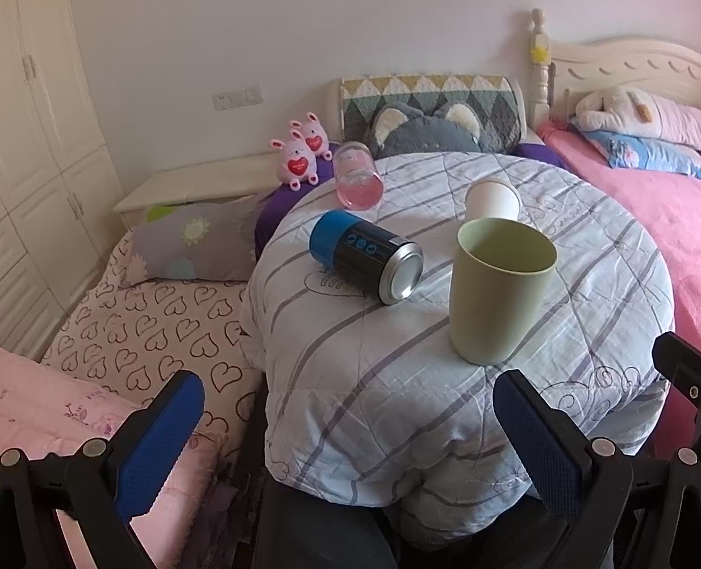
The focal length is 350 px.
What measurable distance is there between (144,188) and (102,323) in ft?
2.681

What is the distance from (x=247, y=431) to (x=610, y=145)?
143.1 centimetres

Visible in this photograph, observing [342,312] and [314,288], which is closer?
[342,312]

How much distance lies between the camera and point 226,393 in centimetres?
78.9

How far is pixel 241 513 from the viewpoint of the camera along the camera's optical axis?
711mm

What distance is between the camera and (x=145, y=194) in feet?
4.816

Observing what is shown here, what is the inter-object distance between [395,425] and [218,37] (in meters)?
1.636

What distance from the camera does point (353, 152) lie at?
51.7 centimetres

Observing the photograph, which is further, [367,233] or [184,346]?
[184,346]

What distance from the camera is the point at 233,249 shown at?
1.101m

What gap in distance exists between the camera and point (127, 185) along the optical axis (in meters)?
1.785

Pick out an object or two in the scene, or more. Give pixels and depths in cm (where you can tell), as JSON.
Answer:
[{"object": "white sheet", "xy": [149, 319], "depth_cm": 102.7}, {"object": "blue-and-black can", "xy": [364, 256], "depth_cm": 32.7}, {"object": "clear pink tumbler", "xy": [357, 176]}]

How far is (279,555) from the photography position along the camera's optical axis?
296 mm

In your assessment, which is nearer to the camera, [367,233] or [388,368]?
[388,368]

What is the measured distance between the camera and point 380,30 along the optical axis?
3.677ft

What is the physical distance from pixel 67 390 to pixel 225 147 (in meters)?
1.354

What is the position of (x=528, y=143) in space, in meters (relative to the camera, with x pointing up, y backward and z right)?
(0.491, -1.054, 0.633)

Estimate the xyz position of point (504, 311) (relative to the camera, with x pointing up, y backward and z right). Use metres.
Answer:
(-0.019, -0.228, 0.107)
